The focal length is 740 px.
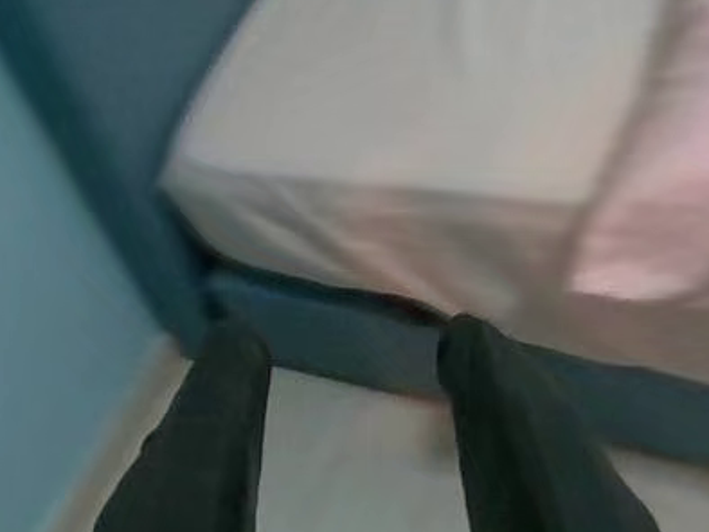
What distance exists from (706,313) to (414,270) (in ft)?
0.86

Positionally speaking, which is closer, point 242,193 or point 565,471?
point 565,471

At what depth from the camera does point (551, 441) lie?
0.254ft

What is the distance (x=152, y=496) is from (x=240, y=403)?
1.7cm

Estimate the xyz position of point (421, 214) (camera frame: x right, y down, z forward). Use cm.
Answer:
(6.2, -4.7, 68.6)

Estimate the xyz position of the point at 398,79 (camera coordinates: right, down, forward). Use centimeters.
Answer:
(4.8, -20.3, 80.4)

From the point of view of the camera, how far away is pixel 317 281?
0.79 m

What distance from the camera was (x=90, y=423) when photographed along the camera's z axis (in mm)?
911

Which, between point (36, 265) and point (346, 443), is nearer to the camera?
point (36, 265)

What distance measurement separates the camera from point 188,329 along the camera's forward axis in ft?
3.10

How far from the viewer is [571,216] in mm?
624

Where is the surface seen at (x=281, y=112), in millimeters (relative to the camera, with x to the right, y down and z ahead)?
(-81, -171, 816)

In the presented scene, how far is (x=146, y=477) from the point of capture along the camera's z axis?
0.07 meters

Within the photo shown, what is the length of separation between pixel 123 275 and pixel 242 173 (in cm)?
23.0

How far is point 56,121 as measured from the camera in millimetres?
712

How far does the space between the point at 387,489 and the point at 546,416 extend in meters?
0.86

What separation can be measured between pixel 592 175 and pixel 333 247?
0.837 ft

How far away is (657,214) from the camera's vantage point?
0.53 m

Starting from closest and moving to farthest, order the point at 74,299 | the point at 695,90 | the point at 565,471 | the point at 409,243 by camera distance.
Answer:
the point at 565,471
the point at 695,90
the point at 409,243
the point at 74,299

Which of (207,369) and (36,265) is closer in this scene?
(207,369)

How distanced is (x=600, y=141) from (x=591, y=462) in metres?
0.63

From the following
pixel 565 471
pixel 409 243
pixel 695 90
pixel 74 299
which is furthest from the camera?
pixel 74 299

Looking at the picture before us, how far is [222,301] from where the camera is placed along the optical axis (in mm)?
891
